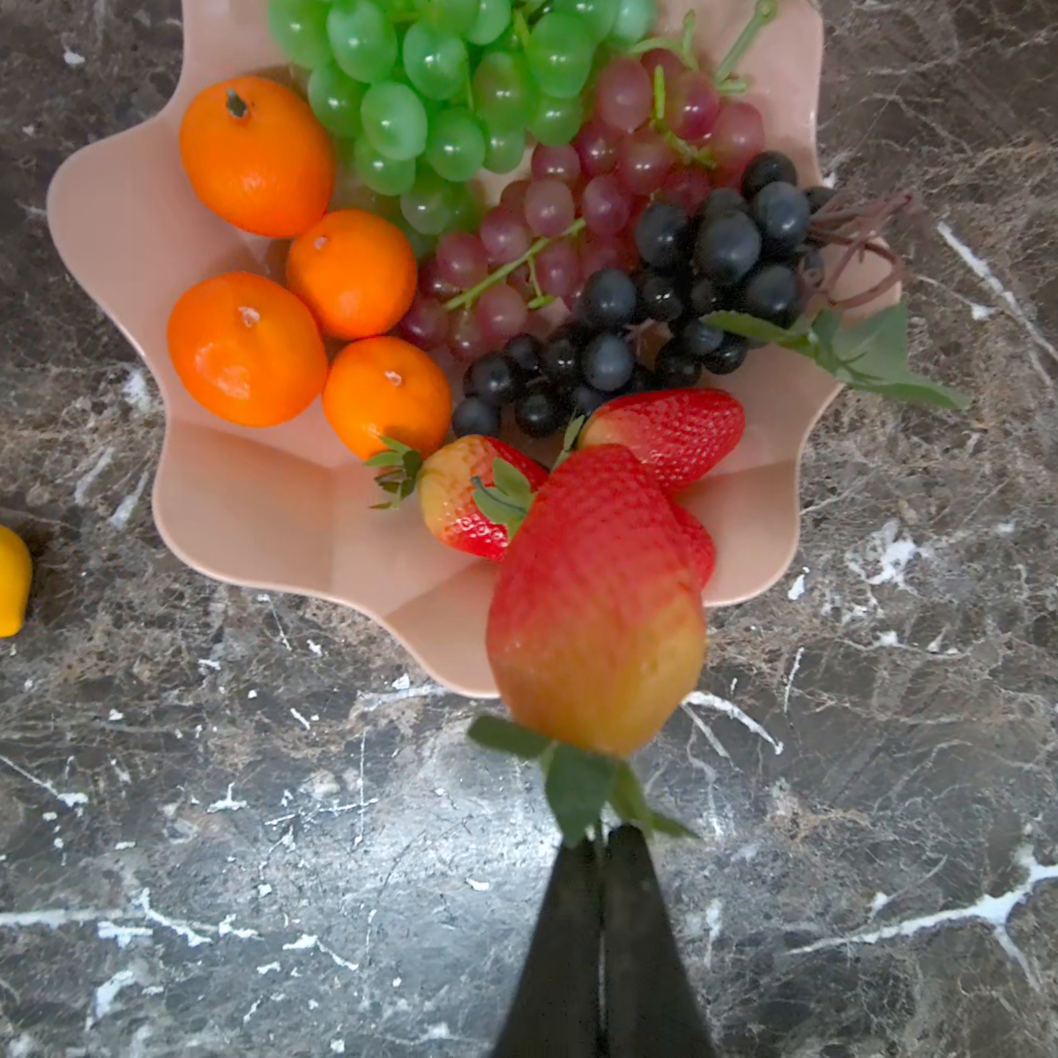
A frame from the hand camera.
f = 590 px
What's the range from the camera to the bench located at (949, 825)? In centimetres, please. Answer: Close to 27.2 centimetres.
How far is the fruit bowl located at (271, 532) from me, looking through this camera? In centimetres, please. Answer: Depth: 18.7 centimetres.
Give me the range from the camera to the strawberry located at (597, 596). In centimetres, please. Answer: It's 9.0 centimetres away.
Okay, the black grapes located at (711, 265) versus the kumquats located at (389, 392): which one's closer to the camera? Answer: The black grapes is closer to the camera.
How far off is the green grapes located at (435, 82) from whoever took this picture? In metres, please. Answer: About 0.169 metres from the camera.
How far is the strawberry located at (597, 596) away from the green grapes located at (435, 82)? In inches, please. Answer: Close to 6.2 inches.
